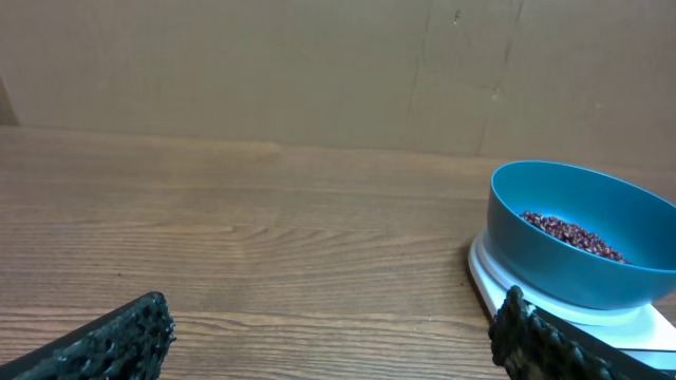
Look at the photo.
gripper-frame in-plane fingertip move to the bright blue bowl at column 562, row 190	Right by 244 millimetres, then down by 91 millimetres
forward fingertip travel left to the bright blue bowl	265 millimetres
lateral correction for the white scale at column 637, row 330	Right
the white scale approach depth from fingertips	133 millimetres
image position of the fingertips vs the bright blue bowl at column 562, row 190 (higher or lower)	Lower
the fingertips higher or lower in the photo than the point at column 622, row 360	Higher
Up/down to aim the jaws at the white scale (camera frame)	Down
